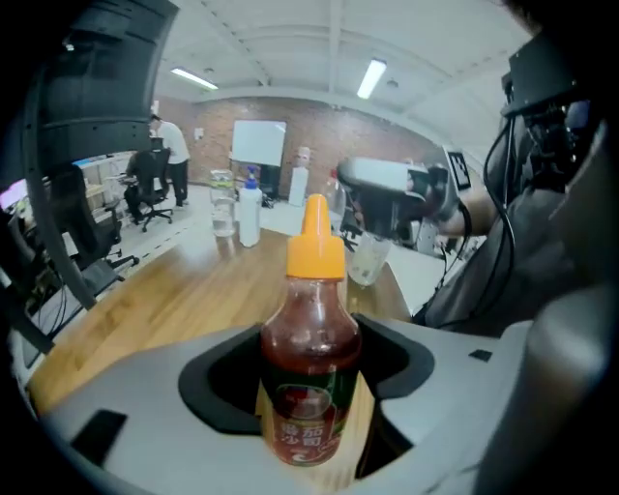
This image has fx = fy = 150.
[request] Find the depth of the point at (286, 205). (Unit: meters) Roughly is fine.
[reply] 4.04
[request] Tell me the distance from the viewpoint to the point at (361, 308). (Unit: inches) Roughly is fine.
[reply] 11
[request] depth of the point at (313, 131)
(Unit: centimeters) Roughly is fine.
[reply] 355
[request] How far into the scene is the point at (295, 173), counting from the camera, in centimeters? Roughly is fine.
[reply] 375
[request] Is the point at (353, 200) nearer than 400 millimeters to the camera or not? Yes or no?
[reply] yes
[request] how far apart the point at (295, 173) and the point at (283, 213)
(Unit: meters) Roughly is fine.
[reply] 1.22
